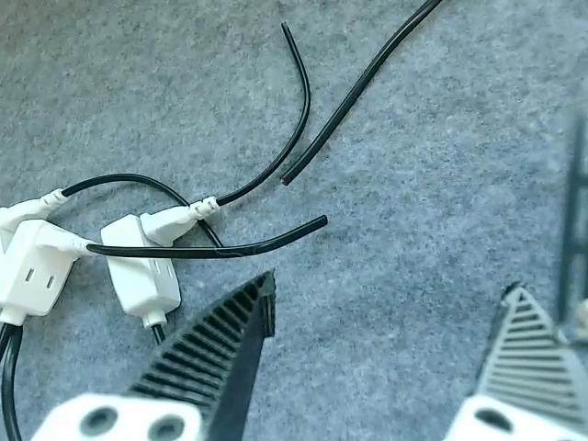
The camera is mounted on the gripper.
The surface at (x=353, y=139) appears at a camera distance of 0.21 meters.
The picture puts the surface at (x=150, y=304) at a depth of 0.20 meters.
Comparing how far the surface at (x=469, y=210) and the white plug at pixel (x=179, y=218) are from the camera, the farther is the white plug at pixel (x=179, y=218).
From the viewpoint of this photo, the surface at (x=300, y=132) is 0.22 meters away.
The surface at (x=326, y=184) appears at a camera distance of 0.21 meters.
